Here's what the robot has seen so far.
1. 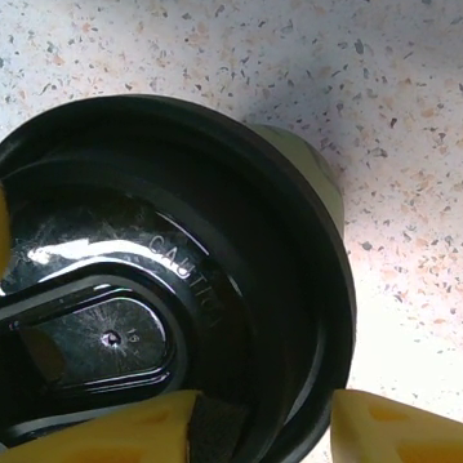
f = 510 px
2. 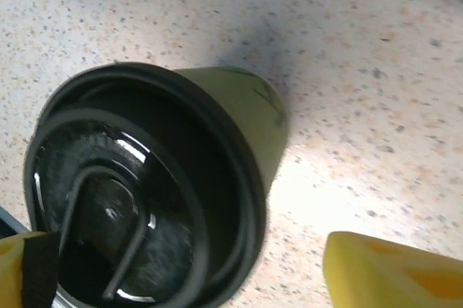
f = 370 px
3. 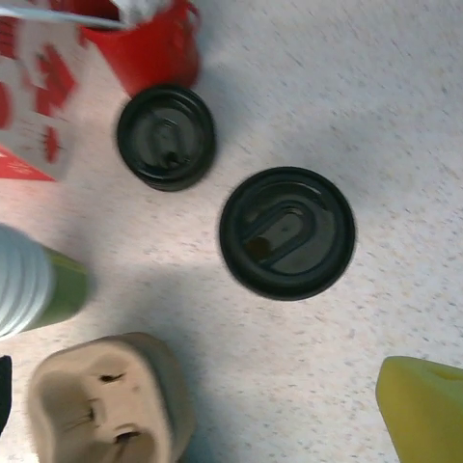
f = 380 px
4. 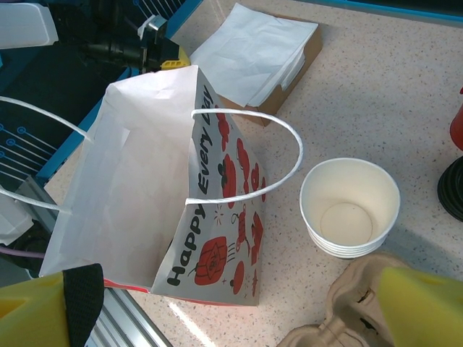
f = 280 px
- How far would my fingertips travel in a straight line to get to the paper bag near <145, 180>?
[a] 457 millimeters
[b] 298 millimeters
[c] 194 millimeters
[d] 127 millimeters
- [b]
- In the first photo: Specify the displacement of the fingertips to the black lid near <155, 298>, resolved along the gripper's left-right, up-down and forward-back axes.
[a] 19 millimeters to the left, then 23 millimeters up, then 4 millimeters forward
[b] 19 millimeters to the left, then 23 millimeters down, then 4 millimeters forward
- [a]
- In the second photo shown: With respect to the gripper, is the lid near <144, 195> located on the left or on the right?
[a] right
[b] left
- [b]
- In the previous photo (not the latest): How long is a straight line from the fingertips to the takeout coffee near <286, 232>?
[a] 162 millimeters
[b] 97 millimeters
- [a]
